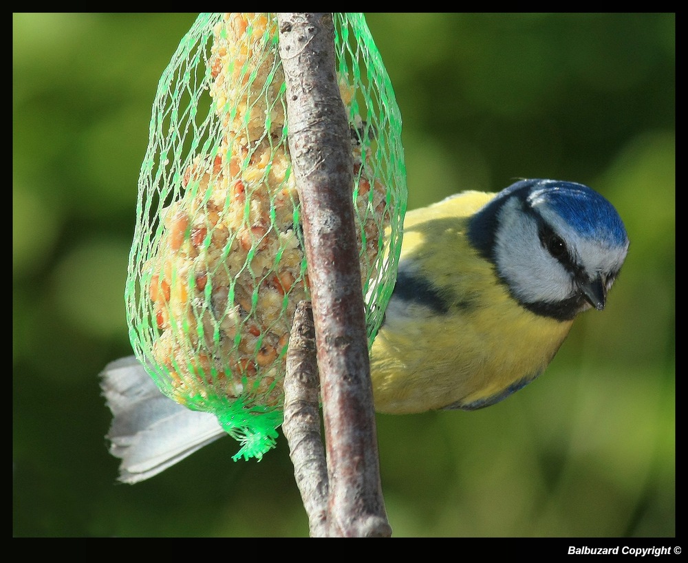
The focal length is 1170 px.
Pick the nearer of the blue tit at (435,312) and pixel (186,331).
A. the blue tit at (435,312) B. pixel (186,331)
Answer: B
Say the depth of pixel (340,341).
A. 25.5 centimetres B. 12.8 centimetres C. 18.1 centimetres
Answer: C
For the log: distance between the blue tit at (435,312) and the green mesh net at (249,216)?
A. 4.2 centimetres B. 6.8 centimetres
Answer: B
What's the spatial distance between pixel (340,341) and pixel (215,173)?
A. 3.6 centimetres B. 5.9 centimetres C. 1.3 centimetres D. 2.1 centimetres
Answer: B
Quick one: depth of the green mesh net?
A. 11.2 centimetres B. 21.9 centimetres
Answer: B
